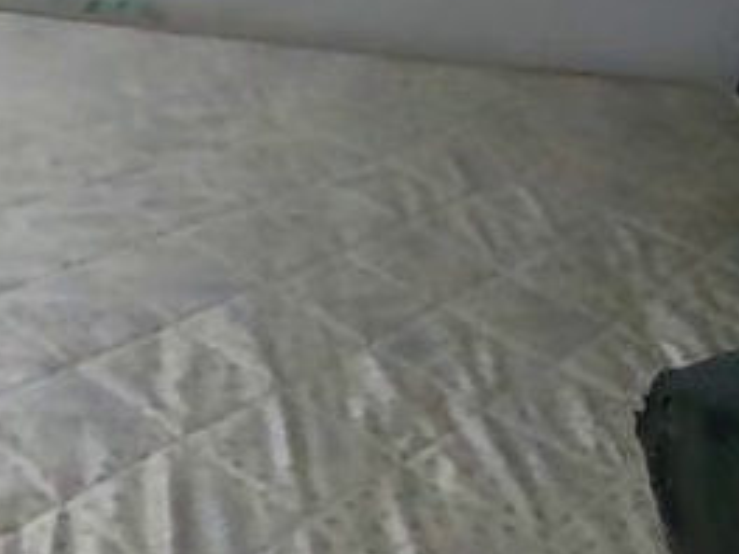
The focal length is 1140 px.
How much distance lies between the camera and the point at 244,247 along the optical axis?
0.90 meters

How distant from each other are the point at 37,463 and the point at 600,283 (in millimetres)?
521

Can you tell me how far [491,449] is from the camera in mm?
748

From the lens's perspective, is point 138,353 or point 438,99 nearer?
point 138,353

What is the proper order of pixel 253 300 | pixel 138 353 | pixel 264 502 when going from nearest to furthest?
pixel 264 502, pixel 138 353, pixel 253 300

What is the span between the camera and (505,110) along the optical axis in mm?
1270

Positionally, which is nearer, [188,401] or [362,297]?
[188,401]

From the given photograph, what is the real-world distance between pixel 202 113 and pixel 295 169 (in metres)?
0.13

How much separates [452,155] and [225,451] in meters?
0.54

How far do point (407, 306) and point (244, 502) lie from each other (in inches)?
10.77

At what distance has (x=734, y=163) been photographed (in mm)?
1261

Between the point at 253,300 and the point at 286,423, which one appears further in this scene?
the point at 253,300

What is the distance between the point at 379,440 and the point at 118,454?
0.17 m

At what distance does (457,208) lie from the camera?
104.2 centimetres

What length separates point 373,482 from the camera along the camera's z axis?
0.69 meters

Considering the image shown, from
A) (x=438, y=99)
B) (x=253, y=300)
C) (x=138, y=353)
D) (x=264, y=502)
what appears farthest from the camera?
(x=438, y=99)

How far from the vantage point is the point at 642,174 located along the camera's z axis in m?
1.19

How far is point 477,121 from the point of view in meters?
1.23

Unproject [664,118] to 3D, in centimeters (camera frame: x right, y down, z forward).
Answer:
(32.1, -17.3, 133.4)

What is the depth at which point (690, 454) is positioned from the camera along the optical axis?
0.10m

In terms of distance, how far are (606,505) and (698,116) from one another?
0.74m

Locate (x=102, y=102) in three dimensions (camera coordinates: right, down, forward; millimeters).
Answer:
(-260, -171, 1089)

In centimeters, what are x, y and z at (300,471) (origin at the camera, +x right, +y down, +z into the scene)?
(-4.1, 11.8, 68.3)
